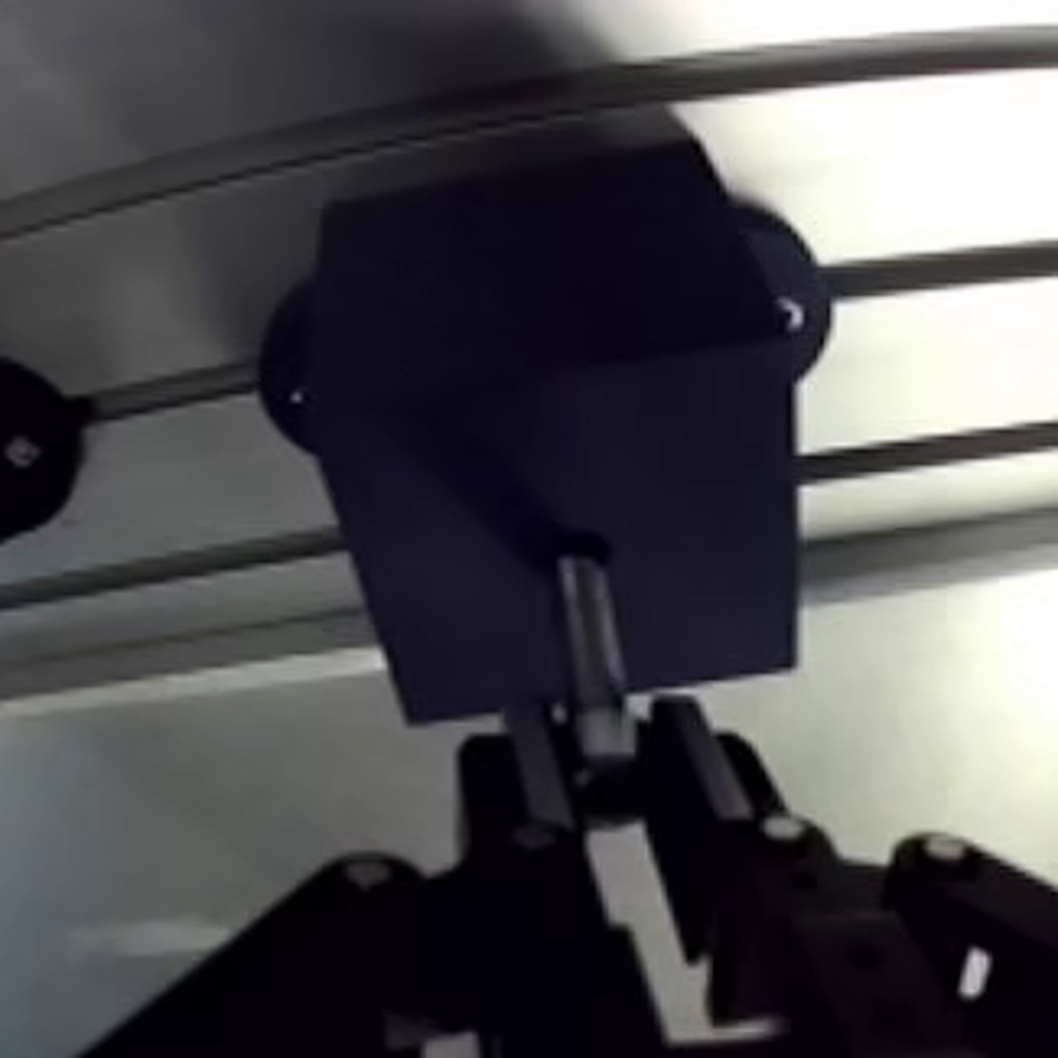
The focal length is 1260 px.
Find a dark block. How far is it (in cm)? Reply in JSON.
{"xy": [558, 366], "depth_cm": 18.5}
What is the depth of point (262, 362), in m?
0.253
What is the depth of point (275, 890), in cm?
39.3
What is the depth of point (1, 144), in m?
0.224
